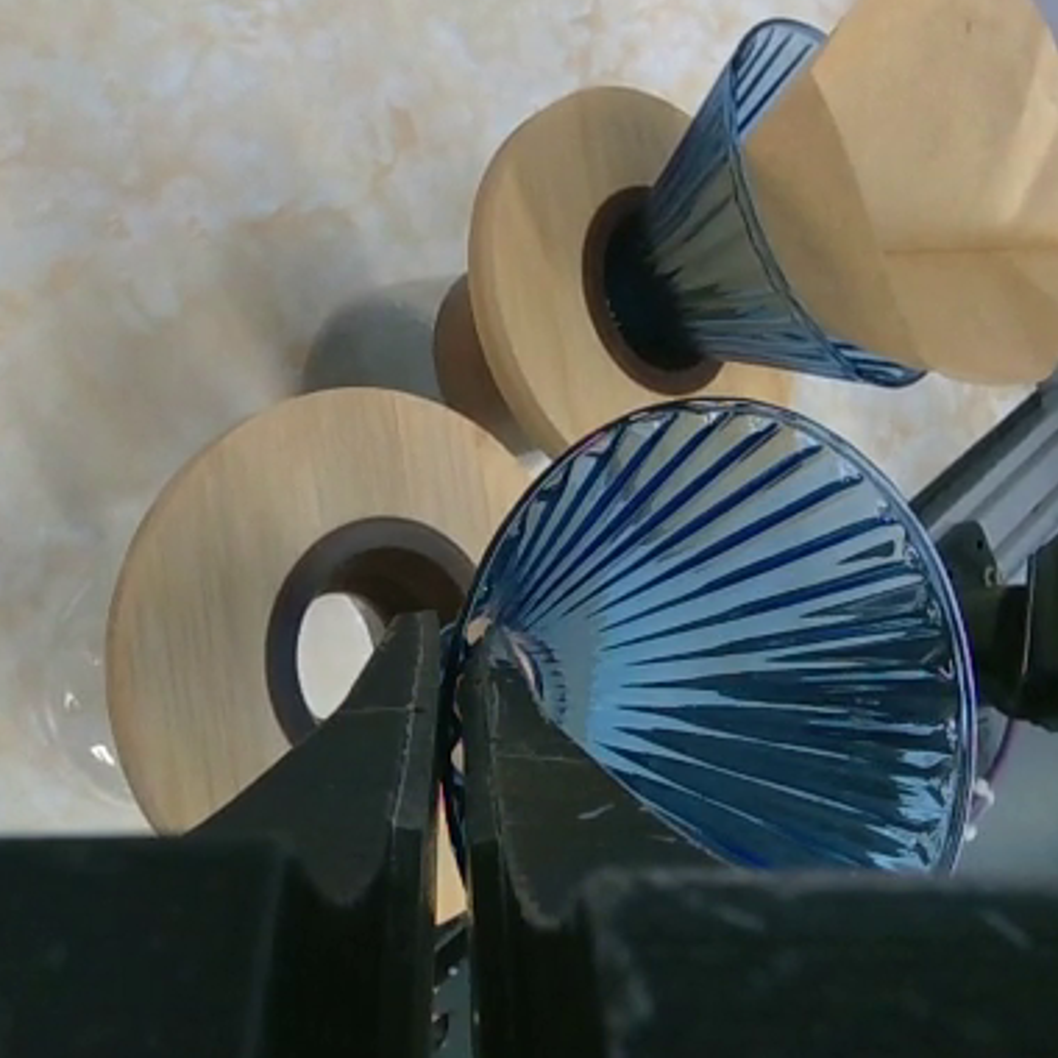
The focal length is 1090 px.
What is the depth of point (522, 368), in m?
0.276
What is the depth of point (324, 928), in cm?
4.3
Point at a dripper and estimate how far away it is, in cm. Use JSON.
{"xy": [719, 638], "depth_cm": 16.9}
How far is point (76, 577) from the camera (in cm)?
34.6
